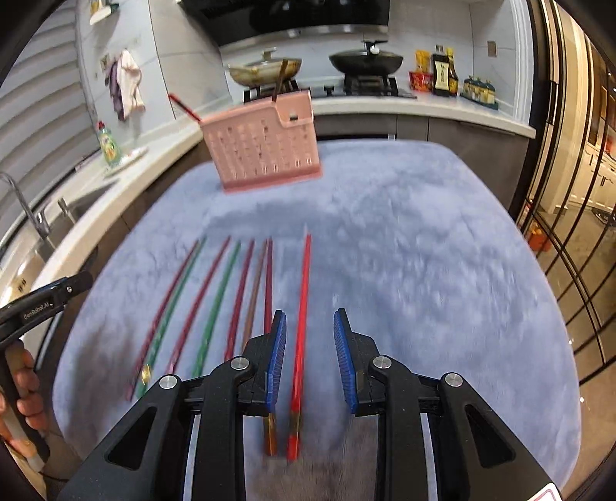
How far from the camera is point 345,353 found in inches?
3.42

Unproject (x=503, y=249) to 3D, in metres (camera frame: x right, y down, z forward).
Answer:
(0.242, -0.012, 0.225)

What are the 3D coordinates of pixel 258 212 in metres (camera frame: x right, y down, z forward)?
(-0.076, -0.070, 0.348)

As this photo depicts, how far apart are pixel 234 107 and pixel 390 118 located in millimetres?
713

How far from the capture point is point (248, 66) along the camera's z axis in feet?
2.276

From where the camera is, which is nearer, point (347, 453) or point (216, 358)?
point (347, 453)

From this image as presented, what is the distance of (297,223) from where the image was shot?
31.1 cm

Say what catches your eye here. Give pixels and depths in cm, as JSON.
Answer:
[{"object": "lidded pan", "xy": [266, 71], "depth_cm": 70.8}, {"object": "brighter red chopstick", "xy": [302, 308], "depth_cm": 21.9}, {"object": "black wok", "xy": [366, 59], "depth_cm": 64.4}, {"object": "pink perforated utensil holder", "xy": [266, 153], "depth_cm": 35.5}, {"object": "blue-grey fleece cloth", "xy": [404, 269], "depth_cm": 23.1}, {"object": "darker stick", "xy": [278, 84], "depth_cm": 26.9}]

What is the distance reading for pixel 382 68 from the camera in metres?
0.680

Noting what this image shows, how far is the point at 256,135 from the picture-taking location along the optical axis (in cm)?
33.0

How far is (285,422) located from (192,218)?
0.349 m

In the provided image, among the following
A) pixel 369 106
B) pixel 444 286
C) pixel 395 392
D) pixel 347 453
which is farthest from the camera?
pixel 369 106

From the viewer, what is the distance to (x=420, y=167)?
0.383 meters

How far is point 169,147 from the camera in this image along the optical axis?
0.574m

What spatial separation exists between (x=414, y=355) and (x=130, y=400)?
0.915 feet

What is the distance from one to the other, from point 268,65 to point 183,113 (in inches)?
15.47

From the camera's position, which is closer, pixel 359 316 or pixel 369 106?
pixel 359 316

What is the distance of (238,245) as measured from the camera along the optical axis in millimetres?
298
